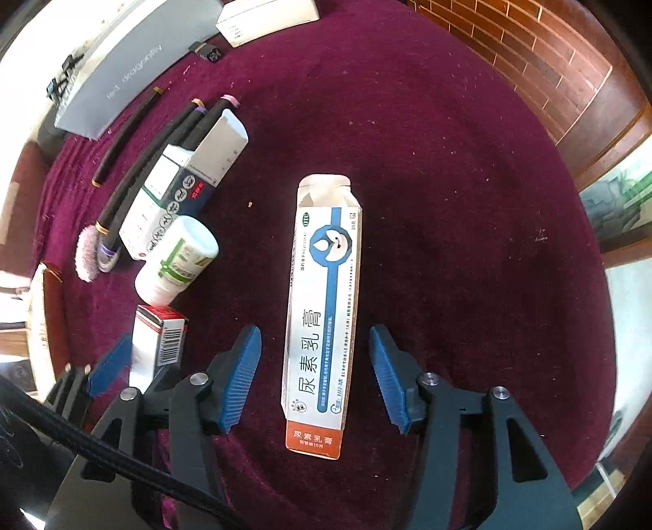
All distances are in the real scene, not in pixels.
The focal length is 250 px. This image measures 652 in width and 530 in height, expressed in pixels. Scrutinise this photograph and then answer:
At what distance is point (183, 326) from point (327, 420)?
0.107m

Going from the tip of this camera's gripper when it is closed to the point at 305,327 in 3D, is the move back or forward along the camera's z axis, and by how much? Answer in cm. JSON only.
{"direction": "back", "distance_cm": 2.3}

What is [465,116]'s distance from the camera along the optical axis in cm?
11.8

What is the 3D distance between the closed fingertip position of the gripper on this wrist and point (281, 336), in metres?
0.019

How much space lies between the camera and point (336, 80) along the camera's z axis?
0.146 m

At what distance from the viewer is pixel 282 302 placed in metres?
0.137

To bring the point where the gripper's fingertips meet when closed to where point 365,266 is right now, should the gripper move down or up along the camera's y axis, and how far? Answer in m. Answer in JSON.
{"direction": "up", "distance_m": 0.038}

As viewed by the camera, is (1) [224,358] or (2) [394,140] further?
(2) [394,140]

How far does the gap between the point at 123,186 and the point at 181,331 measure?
0.452 ft

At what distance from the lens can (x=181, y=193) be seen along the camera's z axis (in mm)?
135

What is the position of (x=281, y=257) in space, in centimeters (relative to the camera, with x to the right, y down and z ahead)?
(-1.8, -0.6, 14.0)

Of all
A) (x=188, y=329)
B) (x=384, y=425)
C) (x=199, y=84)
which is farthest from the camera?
(x=199, y=84)

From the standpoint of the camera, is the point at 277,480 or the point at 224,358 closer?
the point at 224,358

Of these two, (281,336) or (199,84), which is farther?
(199,84)

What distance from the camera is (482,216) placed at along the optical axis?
112 mm

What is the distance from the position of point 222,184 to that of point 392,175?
0.363ft

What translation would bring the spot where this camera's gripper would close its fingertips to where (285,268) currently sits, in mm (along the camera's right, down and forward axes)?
(-16, -37, 10)

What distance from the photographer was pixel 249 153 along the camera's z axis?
156mm

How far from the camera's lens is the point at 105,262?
0.170m

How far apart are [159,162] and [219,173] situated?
4.4 cm

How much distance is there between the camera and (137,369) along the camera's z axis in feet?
0.418

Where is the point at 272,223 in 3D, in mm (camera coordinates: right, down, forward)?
(-24, -26, 144)

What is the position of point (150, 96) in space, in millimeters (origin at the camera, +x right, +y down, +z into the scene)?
(-197, -209, 203)

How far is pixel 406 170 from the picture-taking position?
126mm

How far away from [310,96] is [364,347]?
167mm

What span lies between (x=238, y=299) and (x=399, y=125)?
145 millimetres

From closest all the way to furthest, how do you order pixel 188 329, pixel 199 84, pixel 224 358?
pixel 224 358, pixel 188 329, pixel 199 84
